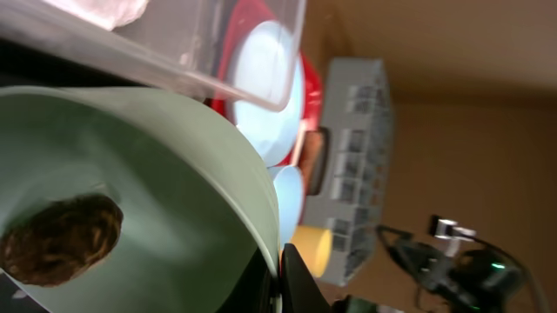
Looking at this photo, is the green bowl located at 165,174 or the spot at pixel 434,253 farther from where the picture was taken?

spot at pixel 434,253

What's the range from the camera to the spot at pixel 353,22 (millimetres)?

642

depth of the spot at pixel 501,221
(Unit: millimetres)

916

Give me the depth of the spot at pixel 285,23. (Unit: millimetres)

218

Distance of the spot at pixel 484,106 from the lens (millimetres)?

961

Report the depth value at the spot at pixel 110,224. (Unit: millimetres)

132

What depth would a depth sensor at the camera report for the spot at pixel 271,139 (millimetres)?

413

